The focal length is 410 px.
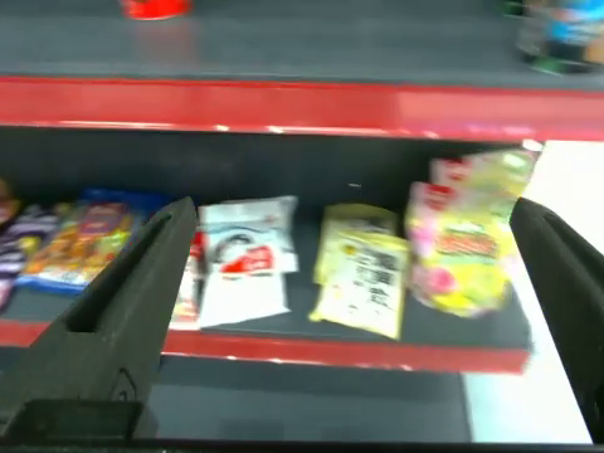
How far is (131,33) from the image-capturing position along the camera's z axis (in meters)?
0.405

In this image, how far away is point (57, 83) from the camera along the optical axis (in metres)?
0.336

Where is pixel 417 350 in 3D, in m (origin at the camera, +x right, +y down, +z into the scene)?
(0.173, 0.185, 0.613)

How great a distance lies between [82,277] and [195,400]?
450mm

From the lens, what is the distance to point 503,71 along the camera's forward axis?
0.311m

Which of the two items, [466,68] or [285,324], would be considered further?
[285,324]

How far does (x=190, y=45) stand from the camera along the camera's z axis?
1.227 feet

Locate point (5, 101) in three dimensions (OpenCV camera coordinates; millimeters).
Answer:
(-238, -101, 346)

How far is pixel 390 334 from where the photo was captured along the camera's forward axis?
0.611m

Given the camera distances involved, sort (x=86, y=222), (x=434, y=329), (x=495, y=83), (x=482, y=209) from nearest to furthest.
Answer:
(x=495, y=83) < (x=482, y=209) < (x=434, y=329) < (x=86, y=222)

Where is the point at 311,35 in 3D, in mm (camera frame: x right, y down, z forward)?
(9, -175, 382)

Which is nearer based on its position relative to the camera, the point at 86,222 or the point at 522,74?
the point at 522,74

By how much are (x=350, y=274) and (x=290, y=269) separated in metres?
0.100

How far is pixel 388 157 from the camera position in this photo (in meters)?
0.715

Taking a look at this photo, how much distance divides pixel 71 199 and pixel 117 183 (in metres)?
0.125

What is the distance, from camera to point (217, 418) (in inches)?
37.40

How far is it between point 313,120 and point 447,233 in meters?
0.329

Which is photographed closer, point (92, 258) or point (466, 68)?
point (466, 68)

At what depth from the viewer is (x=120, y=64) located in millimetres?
345

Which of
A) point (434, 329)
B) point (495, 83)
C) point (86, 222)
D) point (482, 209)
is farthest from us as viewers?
point (86, 222)

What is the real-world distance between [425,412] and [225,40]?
87.8cm

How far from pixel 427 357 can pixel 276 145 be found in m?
0.424

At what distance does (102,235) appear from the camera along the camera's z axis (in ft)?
2.441
